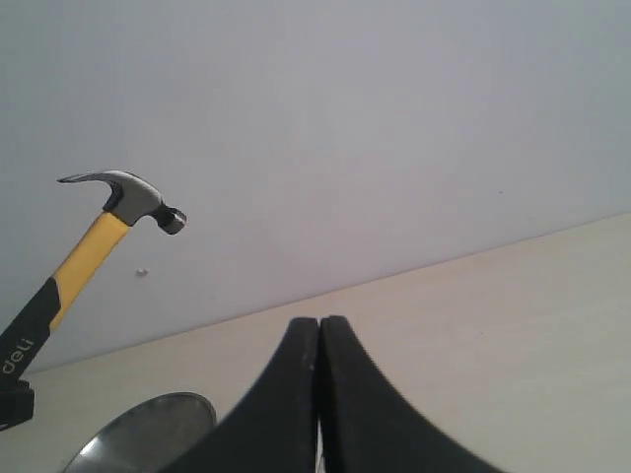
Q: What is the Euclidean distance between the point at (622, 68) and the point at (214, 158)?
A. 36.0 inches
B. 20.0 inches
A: B
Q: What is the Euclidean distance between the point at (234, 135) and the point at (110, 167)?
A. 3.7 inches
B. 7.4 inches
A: B
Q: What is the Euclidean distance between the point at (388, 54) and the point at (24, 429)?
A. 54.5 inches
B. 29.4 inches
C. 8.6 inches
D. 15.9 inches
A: B
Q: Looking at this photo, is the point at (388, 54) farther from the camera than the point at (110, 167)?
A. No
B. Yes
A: A
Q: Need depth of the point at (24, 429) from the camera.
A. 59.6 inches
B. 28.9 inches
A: B
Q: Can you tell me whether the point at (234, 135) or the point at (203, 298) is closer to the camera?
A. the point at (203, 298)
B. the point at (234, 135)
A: B
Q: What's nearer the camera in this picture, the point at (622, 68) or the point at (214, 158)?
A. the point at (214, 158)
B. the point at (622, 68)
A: B
